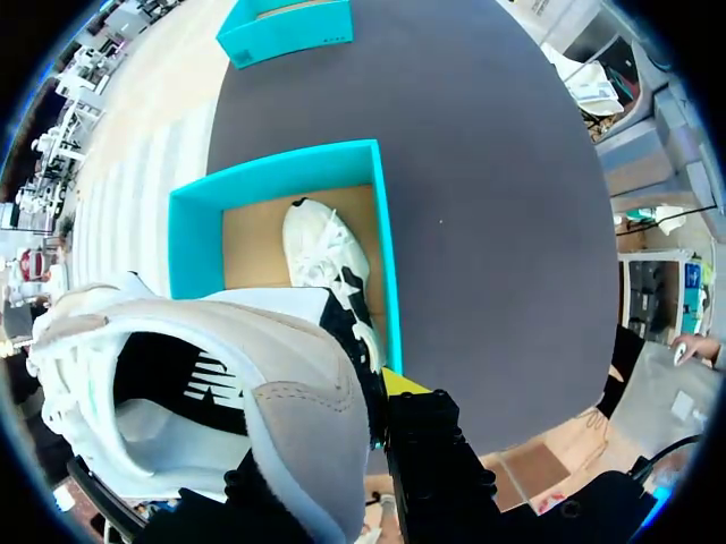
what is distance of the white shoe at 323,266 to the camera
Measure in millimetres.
It's 300 millimeters away.

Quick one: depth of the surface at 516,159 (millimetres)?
About 361 millimeters from the camera.

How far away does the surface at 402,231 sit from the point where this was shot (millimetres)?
Around 378 millimeters.

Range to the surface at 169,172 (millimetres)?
Looks like 391 millimeters.

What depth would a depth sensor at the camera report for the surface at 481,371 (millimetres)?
Its depth is about 381 millimeters.

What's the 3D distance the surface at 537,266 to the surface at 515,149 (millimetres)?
Straight line: 241 millimeters.

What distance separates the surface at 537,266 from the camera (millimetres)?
Close to 369 millimeters.

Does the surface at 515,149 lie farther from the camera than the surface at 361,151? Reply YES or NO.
YES

